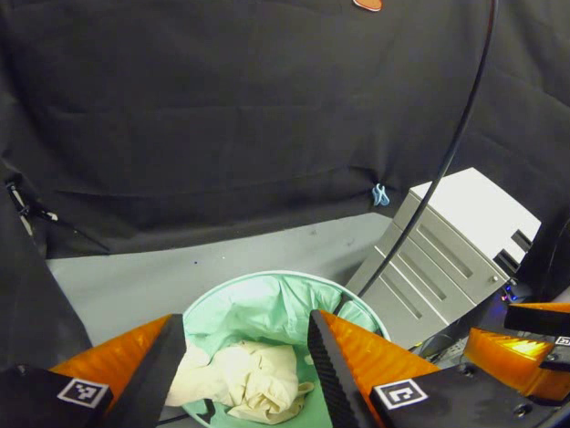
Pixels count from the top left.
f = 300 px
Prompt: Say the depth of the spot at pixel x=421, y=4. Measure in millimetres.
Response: 718 mm

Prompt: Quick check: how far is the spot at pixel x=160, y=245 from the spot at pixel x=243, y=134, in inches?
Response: 22.0 in

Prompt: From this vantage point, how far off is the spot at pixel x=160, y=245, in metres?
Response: 1.007 m

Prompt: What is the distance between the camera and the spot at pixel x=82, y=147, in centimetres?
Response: 63.1 cm

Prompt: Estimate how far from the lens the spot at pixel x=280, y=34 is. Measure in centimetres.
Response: 62.4 cm

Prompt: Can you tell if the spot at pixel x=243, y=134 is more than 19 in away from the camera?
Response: yes

